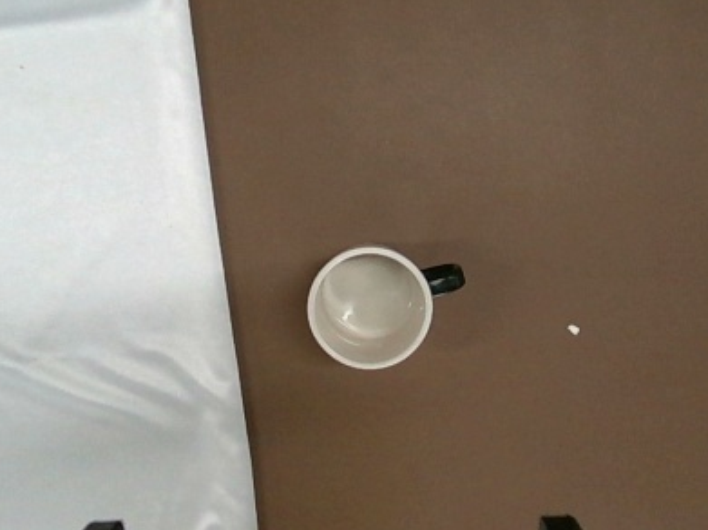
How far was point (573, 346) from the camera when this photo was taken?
62.2 centimetres

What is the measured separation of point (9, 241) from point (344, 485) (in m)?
0.369

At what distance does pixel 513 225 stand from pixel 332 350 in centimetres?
19.8

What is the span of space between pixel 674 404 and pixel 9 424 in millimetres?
605

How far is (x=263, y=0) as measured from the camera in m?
0.595

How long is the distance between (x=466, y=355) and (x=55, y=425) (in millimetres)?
377

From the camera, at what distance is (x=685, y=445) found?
0.630 meters

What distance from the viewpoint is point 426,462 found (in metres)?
0.638

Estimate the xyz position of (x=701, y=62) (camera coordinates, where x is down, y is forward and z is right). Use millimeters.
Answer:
(-174, 590, 299)

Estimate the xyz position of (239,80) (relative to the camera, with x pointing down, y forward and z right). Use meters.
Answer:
(-0.157, 0.603, -0.097)

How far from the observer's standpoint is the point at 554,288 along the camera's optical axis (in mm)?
617

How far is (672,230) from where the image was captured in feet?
1.994

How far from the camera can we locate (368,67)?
0.599 meters

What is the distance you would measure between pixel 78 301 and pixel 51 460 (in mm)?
151

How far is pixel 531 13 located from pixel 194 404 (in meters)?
0.451

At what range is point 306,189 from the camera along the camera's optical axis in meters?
0.613

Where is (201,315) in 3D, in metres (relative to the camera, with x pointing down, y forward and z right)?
(0.045, 0.625, -0.134)

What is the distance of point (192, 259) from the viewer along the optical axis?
62.0 cm
